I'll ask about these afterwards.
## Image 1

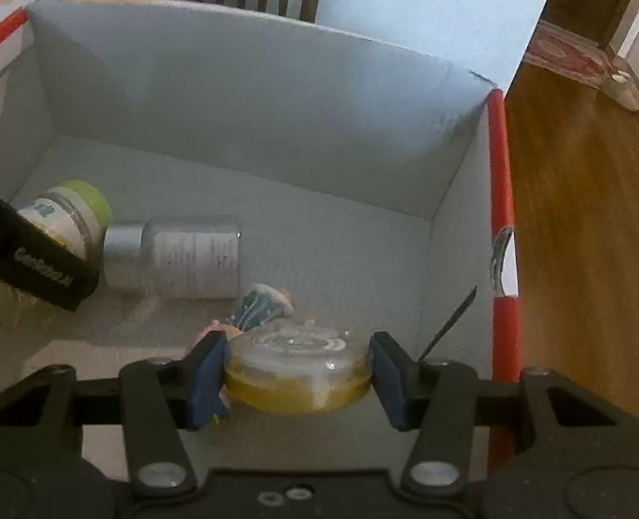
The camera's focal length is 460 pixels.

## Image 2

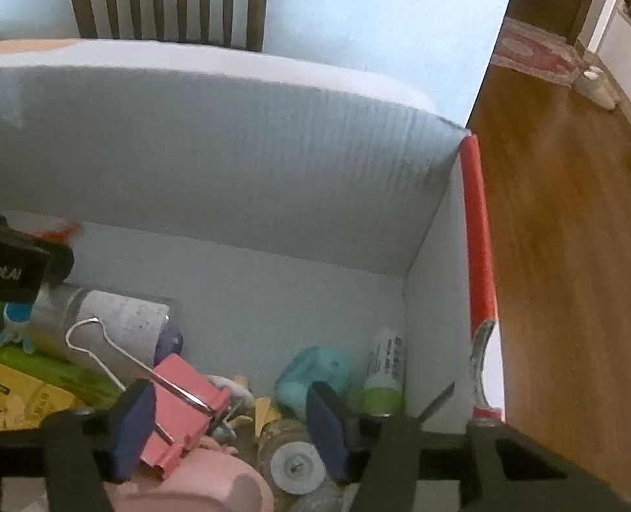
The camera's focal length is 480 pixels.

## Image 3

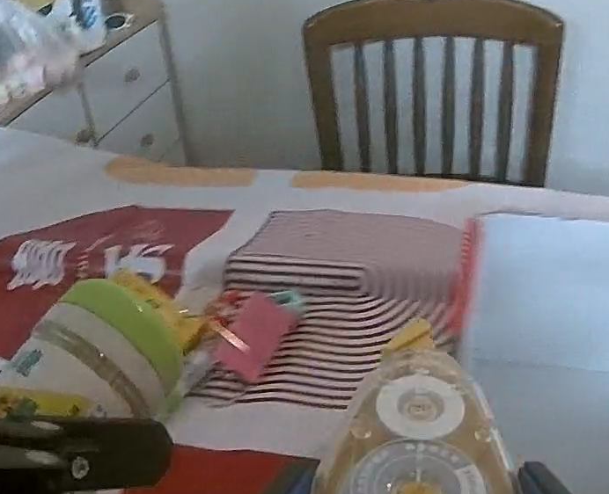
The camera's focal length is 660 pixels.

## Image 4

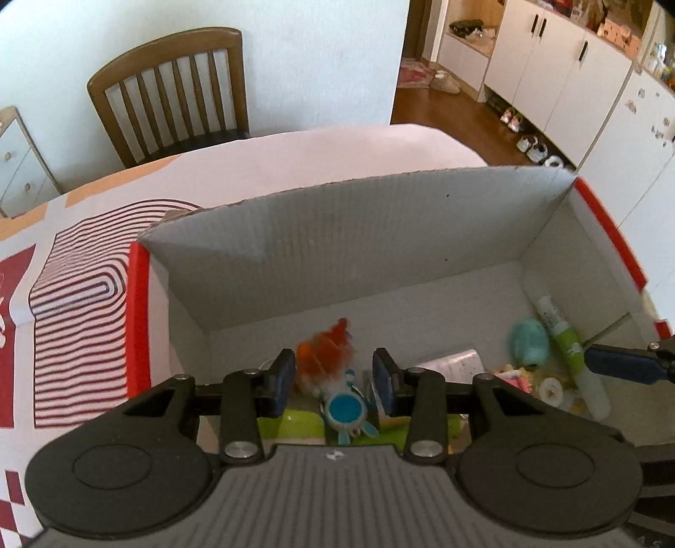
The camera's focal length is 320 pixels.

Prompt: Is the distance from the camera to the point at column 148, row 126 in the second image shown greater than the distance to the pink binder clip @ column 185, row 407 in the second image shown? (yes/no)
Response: Yes.

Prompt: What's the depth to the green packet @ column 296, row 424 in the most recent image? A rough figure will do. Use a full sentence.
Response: The green packet @ column 296, row 424 in the most recent image sits 147 millimetres from the camera.

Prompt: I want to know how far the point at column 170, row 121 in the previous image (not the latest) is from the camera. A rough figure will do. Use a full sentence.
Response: From the lens, the point at column 170, row 121 in the previous image (not the latest) is about 1335 millimetres away.

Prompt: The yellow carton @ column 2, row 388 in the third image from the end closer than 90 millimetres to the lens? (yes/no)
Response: No.

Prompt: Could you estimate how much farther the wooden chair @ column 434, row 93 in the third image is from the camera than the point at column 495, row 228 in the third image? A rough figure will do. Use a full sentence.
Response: The front-to-back separation from the point at column 495, row 228 in the third image back to the wooden chair @ column 434, row 93 in the third image is 849 millimetres.

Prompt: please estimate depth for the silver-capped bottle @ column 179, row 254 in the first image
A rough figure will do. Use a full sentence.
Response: The silver-capped bottle @ column 179, row 254 in the first image appears at a camera distance of 207 millimetres.

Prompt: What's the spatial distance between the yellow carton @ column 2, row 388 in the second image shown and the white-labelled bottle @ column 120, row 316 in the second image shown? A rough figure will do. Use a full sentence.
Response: The estimated distance from the white-labelled bottle @ column 120, row 316 in the second image shown to the yellow carton @ column 2, row 388 in the second image shown is 64 millimetres.

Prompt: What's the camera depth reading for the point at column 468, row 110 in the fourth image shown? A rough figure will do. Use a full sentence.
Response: Seen from the camera, the point at column 468, row 110 in the fourth image shown lies at a depth of 1877 millimetres.

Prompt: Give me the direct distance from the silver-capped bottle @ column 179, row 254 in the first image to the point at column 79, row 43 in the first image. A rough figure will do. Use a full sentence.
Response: The distance of the silver-capped bottle @ column 179, row 254 in the first image from the point at column 79, row 43 in the first image is about 149 millimetres.

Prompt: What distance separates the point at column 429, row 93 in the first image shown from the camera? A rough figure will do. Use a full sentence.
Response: Looking through the camera, the point at column 429, row 93 in the first image shown is about 217 millimetres away.

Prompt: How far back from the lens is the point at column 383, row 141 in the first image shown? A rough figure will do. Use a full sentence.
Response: The camera depth at the point at column 383, row 141 in the first image shown is 247 millimetres.

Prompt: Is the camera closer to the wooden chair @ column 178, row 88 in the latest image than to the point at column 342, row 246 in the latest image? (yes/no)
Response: No.

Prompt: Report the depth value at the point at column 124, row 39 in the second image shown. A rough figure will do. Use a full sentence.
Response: The depth of the point at column 124, row 39 in the second image shown is 998 millimetres.

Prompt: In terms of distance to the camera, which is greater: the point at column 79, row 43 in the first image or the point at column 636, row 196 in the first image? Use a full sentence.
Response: Depth comparison of the point at column 79, row 43 in the first image and the point at column 636, row 196 in the first image: the farther is the point at column 636, row 196 in the first image.

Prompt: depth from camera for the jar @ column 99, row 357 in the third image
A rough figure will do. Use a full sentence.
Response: From the lens, the jar @ column 99, row 357 in the third image is about 167 millimetres away.

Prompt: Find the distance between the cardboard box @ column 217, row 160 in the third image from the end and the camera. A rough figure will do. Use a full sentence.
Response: From the look of it, the cardboard box @ column 217, row 160 in the third image from the end is 228 millimetres from the camera.

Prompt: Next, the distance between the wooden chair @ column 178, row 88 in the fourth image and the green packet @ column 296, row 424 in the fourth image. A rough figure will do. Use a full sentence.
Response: The estimated distance from the green packet @ column 296, row 424 in the fourth image to the wooden chair @ column 178, row 88 in the fourth image is 969 millimetres.

